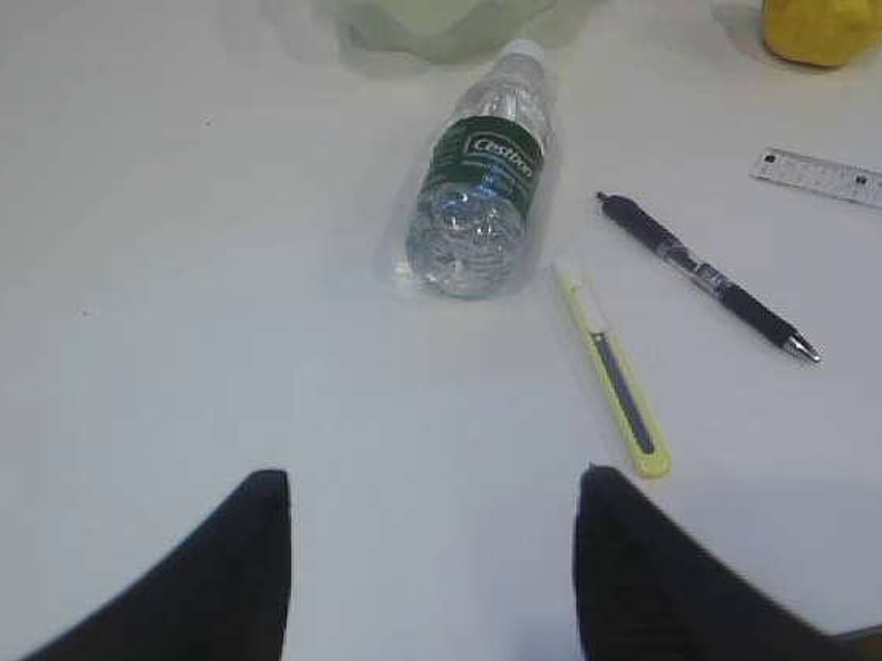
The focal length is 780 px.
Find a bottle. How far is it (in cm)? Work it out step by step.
Position in the image: (468, 228)
Edge pixels: (433, 154), (536, 180)
Size in the image = √((536 - 433)² + (180 - 154)²) = 106 px
True size ≈ 5.7 cm
Distance from the camera = focal length × true size / size in the image = 780 × 5.7 / 106 = 41.9 cm
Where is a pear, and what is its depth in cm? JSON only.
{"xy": [828, 10], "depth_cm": 47.4}
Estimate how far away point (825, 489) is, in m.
0.34
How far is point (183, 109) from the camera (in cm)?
53.6
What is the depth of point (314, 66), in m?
0.56
